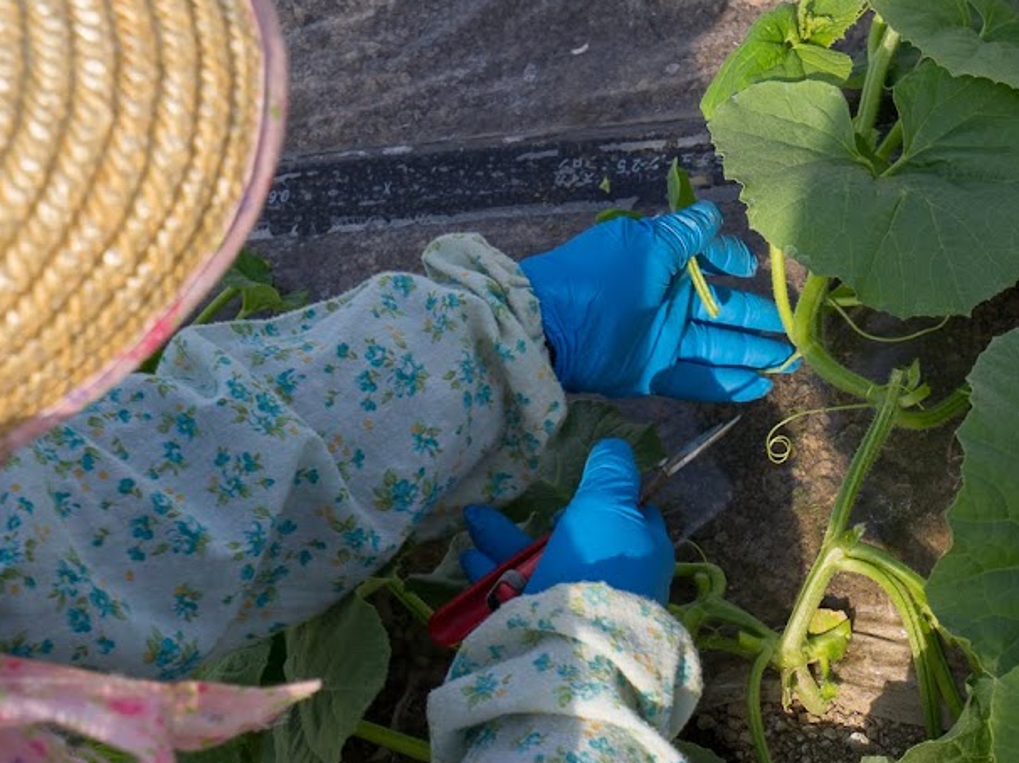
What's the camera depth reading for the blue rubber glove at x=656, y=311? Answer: 117.7 cm
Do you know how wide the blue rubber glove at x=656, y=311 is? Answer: 10.3 cm
